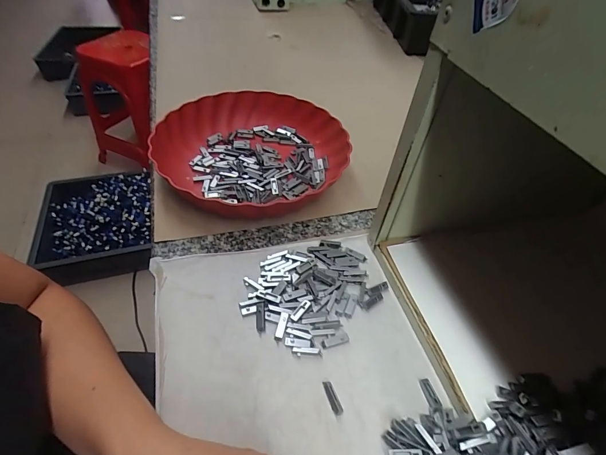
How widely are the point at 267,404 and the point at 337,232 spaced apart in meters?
0.20

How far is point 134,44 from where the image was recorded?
4.117 feet

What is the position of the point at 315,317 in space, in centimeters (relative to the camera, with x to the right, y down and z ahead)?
(1.2, 8.5, 31.5)

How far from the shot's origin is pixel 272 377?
28.0cm

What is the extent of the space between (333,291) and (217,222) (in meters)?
0.15

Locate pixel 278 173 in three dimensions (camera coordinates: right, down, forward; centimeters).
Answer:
(-3.2, -7.1, 44.4)

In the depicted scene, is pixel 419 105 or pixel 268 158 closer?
pixel 419 105

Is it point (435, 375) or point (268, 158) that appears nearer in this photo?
point (435, 375)

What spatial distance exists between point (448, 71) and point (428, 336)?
0.22 metres

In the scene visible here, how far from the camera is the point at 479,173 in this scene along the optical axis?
307mm

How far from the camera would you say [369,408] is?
0.27m

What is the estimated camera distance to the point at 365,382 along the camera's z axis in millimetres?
283

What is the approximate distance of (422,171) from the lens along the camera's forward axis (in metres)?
0.30

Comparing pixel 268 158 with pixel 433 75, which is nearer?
pixel 433 75

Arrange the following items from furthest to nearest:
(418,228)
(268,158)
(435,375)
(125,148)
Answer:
1. (125,148)
2. (268,158)
3. (418,228)
4. (435,375)

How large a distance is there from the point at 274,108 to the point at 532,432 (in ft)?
1.55

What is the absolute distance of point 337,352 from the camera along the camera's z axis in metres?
0.30

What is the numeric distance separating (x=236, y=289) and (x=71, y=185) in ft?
4.17

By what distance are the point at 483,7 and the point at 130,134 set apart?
150.5 cm

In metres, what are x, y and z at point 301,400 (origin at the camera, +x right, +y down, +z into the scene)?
(-0.001, 0.139, 0.269)

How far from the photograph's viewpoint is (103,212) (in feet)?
3.77

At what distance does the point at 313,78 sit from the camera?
105.2cm

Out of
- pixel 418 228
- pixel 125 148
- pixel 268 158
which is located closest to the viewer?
pixel 418 228
